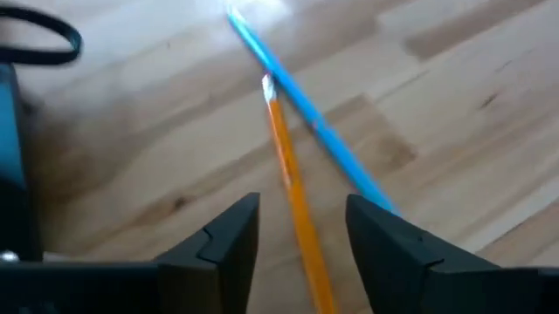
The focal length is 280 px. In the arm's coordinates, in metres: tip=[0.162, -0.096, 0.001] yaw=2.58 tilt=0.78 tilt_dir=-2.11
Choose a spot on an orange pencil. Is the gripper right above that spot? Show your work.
Orange pencil: at (309, 243)
Where the gripper would land: (306, 217)
Offset right in the picture ≈ 0.001 m
Offset up in the picture ≈ -0.011 m
Picture right, in the arm's axes = (cos(yaw), sin(yaw)) = (cos(2.58), sin(2.58)) = (-0.846, 0.533)
Picture up, in the arm's axes = (-sin(yaw), cos(yaw)) = (-0.533, -0.846)
Move = offset right * picture right + offset up * picture up = 0.001 * (-0.846, 0.533) + (-0.011) * (-0.533, -0.846) = (0.005, 0.010) m
Goal = tip + move = (0.162, -0.096) + (0.005, 0.010) = (0.167, -0.086) m
Distance to move = sqrt(0.005^2 + 0.010^2) = 0.011 m
Lined up (within 0.02 m)? 0.011 < 0.02, so yes
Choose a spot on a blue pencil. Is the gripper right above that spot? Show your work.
Blue pencil: at (350, 165)
Where the gripper would land: (306, 217)
Offset right in the picture ≈ 0.021 m
Offset up in the picture ≈ 0.023 m
Picture right, in the arm's axes = (cos(yaw), sin(yaw)) = (cos(2.58), sin(2.58)) = (-0.846, 0.533)
Picture up, in the arm's axes = (-sin(yaw), cos(yaw)) = (-0.533, -0.846)
Move = offset right * picture right + offset up * picture up = 0.021 * (-0.846, 0.533) + 0.023 * (-0.533, -0.846) = (-0.030, -0.008) m
Goal = tip + move = (0.162, -0.096) + (-0.030, -0.008) = (0.132, -0.104) m
Distance to move = sqrt((-0.030)^2 + (-0.008)^2) = 0.031 m
Lined up (within 0.02 m)? 0.031 >= 0.02, so no
